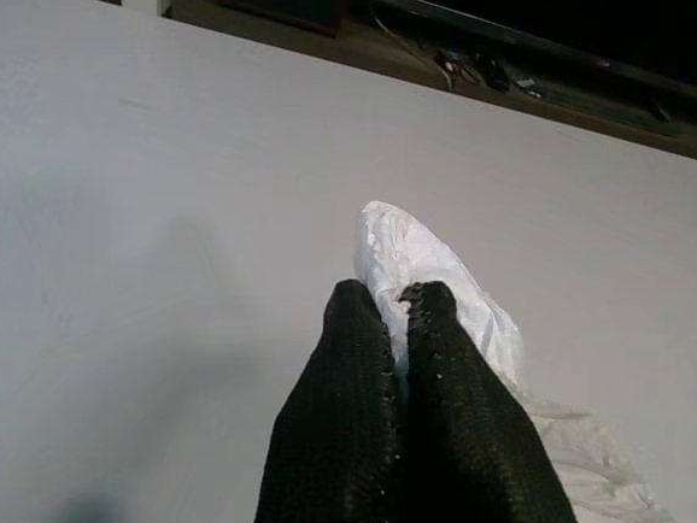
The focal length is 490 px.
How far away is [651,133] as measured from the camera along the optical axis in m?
1.02

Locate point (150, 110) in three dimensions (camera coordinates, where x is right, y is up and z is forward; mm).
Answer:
(-144, 110, 353)

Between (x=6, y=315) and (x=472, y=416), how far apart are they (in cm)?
21.7

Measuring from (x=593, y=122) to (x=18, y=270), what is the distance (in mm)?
1038

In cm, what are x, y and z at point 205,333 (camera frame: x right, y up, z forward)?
(-6.6, -3.3, 22.6)

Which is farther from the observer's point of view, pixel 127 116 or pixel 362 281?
pixel 127 116

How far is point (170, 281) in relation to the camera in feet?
0.80

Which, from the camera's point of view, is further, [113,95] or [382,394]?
[113,95]

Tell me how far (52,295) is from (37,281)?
11 millimetres

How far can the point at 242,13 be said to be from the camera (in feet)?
2.91

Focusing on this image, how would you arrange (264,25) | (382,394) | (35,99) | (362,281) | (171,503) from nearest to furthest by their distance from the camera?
1. (382,394)
2. (362,281)
3. (171,503)
4. (35,99)
5. (264,25)

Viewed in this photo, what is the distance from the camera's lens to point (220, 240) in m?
0.27

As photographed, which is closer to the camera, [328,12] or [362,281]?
[362,281]

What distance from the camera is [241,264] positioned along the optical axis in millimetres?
265

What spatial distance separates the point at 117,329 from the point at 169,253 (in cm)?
5.5

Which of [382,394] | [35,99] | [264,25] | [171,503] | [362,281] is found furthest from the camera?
[264,25]

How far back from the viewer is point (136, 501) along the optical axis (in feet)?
0.54

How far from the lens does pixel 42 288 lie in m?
0.22

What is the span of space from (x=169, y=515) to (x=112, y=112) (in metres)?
0.28

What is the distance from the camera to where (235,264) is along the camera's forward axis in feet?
0.86

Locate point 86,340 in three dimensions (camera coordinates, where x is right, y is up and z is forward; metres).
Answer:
(-0.112, -0.034, 0.207)

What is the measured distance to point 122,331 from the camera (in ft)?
0.70
